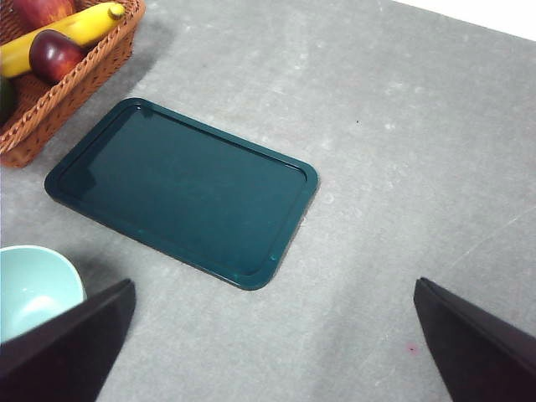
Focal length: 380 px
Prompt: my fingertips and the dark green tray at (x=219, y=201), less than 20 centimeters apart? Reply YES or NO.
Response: NO

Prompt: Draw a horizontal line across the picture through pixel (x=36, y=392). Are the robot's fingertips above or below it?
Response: above

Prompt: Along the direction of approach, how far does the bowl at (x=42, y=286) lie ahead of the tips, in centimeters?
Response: 19.2 centimeters

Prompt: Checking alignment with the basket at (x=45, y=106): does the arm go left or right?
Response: left

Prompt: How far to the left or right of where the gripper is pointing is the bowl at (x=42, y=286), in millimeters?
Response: 214 millimeters to the left

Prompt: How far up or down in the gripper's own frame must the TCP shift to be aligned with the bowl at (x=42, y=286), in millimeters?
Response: 128 millimeters down

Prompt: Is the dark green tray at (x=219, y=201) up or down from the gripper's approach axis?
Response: down

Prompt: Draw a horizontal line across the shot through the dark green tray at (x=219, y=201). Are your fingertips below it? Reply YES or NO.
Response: YES

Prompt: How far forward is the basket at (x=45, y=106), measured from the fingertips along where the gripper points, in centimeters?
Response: 29.8 centimeters

